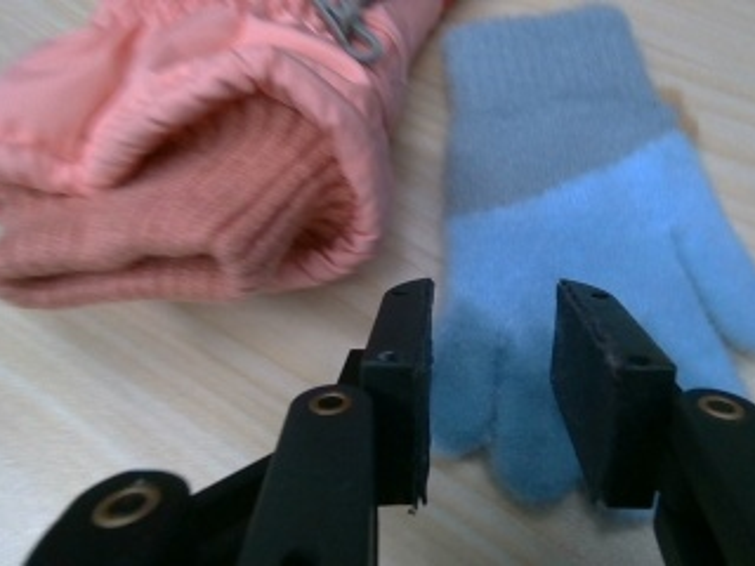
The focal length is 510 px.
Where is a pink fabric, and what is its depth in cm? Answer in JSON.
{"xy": [173, 64], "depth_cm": 10.2}
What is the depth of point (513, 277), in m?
0.13
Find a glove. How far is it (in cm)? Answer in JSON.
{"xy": [583, 206], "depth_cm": 13.9}
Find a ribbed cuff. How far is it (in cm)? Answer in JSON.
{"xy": [529, 62], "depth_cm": 16.1}
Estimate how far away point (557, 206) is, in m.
0.14
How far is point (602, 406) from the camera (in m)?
0.07
